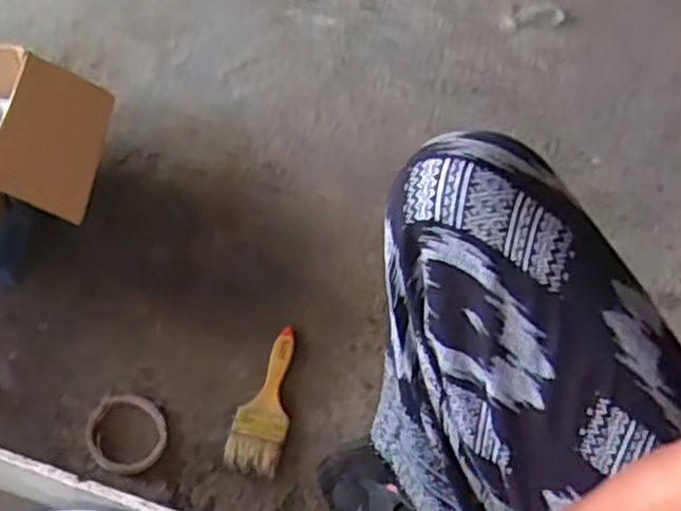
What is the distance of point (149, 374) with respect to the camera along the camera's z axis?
867mm

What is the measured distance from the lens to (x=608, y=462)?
46.1cm

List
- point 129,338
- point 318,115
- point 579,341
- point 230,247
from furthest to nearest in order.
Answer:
point 318,115, point 230,247, point 129,338, point 579,341

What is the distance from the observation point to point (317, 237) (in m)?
1.02

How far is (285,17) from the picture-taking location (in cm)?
132.0

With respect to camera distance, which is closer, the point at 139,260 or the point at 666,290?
the point at 139,260

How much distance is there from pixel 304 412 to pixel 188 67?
22.77 inches

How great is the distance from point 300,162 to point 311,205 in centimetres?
9.1

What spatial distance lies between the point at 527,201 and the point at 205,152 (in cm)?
73.2

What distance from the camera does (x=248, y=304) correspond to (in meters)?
0.94

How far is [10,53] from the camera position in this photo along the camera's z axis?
92.7cm

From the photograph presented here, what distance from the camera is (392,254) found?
1.726 feet

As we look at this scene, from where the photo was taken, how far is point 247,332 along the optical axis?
3.029ft

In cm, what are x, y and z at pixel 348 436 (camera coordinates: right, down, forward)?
(0.9, 20.5, 86.5)

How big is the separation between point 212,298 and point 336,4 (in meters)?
0.66

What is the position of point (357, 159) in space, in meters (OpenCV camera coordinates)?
(0.024, -0.138, 1.102)

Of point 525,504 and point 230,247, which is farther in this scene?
point 230,247

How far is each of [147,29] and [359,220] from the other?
0.53m

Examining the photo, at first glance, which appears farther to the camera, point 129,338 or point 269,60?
point 269,60

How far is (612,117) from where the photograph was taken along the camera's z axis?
132.3cm

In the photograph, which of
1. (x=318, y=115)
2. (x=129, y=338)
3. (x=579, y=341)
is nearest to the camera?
(x=579, y=341)

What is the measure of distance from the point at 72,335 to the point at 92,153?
0.21 metres

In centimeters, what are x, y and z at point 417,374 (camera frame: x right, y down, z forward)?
(5.6, 8.7, 56.3)
